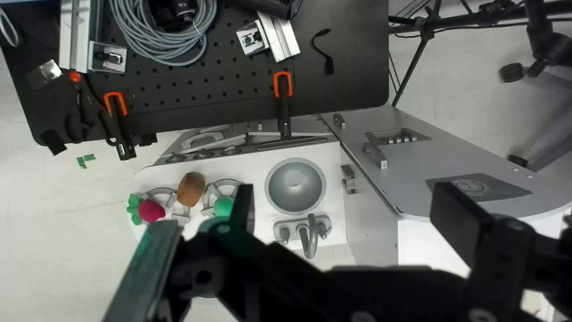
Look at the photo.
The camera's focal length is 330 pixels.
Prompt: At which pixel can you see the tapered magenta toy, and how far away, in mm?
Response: column 150, row 210, 811 mm

